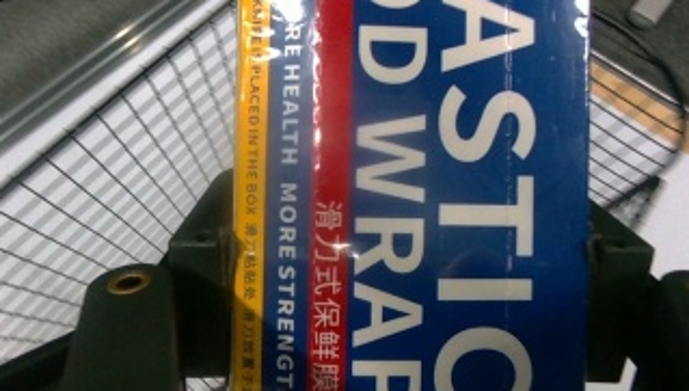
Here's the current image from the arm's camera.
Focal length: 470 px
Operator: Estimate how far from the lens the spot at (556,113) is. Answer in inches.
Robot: Close to 2.5 in.
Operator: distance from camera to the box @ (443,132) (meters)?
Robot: I'd say 0.062 m.
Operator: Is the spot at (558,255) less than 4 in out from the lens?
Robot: Yes
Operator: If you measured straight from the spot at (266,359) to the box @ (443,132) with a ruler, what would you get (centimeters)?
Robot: It comes to 3.9 cm.
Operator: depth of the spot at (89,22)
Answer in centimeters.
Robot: Somewhere near 108.9 cm.
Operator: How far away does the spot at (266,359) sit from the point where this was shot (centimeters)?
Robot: The camera is 6.5 cm from the spot at (266,359).
